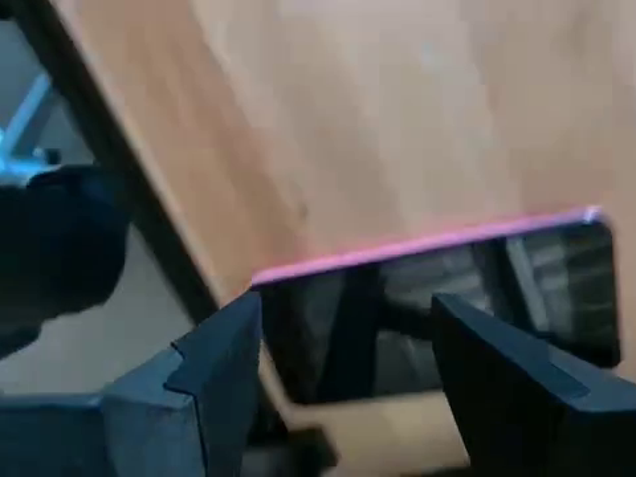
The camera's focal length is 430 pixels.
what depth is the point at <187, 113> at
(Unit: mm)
~181 mm.
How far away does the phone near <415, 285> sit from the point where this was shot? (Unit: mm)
~191 mm.
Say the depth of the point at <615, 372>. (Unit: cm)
~19.2 cm.
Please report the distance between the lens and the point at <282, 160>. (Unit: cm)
~18.2 cm.
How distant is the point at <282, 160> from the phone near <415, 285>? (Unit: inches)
~3.1 in.
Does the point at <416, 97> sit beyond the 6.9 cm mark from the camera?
Yes.
